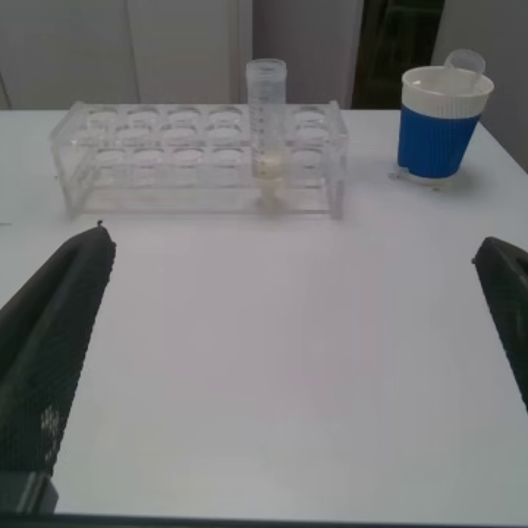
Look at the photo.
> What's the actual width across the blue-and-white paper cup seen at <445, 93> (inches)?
2.5
